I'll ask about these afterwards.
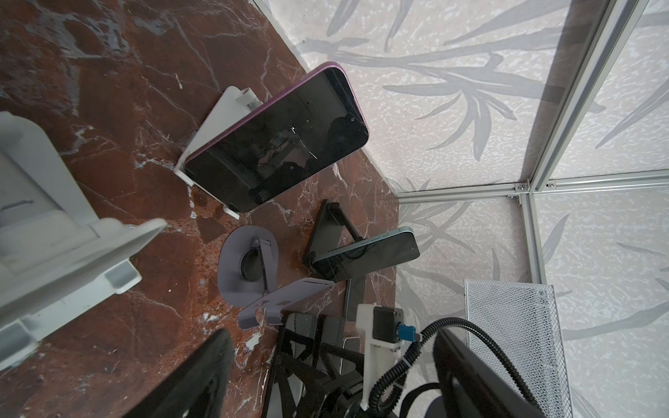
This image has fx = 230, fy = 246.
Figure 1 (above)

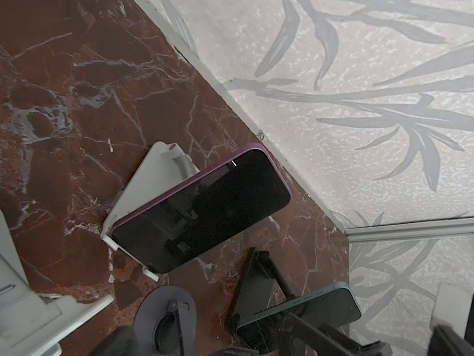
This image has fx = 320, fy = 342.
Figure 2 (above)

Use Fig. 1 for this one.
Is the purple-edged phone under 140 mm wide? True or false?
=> true
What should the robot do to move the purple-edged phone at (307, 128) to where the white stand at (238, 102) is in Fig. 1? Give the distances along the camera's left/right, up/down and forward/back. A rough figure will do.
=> 82 mm left, 47 mm up, 67 mm forward
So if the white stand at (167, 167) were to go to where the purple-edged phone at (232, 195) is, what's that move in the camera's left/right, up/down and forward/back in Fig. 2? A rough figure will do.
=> 81 mm right, 20 mm down, 75 mm back
